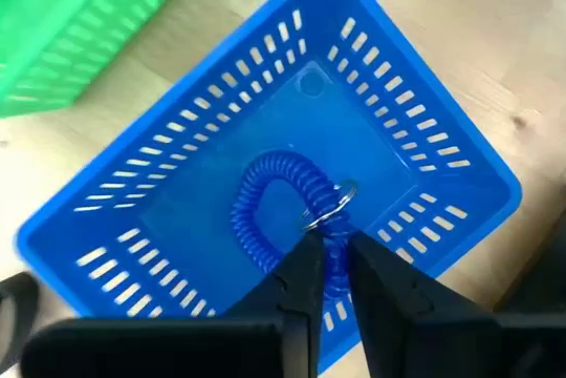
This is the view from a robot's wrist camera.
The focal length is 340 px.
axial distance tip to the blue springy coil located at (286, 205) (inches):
2.7
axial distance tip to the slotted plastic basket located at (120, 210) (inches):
2.0
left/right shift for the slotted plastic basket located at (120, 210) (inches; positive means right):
-3.9
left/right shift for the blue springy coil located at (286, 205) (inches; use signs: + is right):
-0.8
